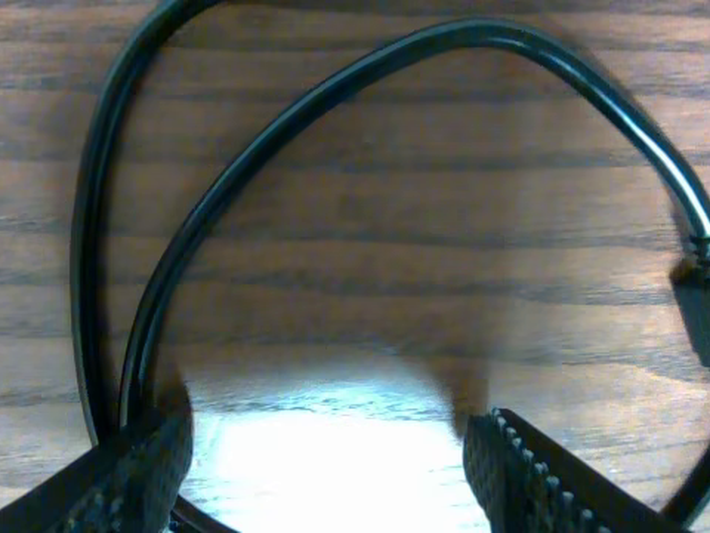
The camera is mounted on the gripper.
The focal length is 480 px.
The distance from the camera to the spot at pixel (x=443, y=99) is 8.4 centimetres.
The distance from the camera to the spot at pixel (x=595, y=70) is 8.6 centimetres.
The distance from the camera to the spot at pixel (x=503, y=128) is 8.6 centimetres.
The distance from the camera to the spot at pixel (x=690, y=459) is 11.2 centimetres.
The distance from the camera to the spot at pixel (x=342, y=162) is 8.4 centimetres.
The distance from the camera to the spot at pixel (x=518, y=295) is 9.5 centimetres.
